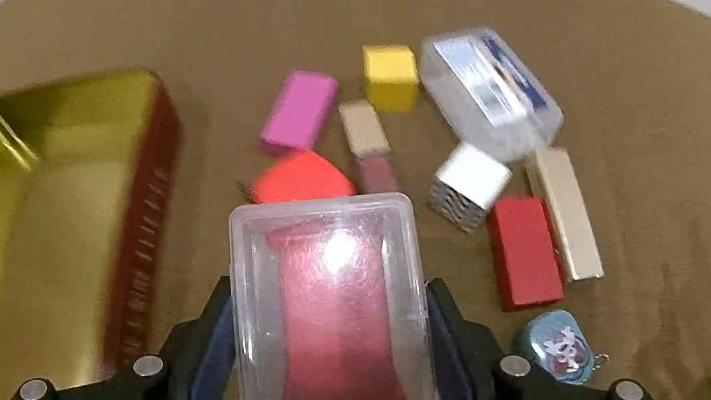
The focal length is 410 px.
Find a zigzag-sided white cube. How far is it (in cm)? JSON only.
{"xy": [470, 184], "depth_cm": 20.4}
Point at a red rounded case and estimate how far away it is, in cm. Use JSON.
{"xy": [299, 178], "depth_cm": 22.5}
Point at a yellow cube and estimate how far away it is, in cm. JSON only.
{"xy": [389, 76], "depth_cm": 24.4}
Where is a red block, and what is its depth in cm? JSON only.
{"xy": [523, 251], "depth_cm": 19.5}
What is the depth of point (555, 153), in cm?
22.4
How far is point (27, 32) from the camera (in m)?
0.355
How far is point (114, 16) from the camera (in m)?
0.345
